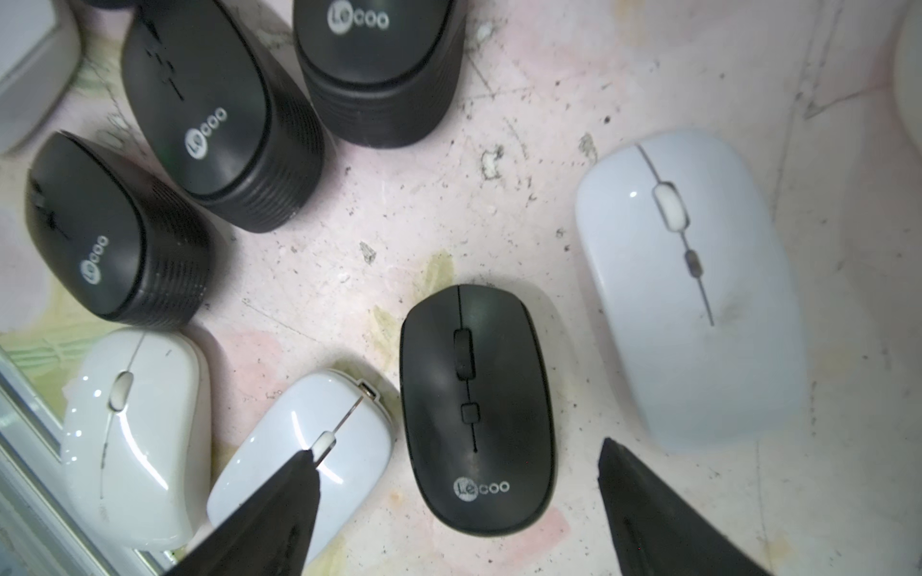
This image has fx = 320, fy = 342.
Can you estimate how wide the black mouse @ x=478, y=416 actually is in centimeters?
5.7 cm.
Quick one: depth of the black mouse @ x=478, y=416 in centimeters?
11.9 cm.
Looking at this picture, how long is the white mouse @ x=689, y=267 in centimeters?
10.2 cm.
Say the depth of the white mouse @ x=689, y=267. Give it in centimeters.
10.2 cm.
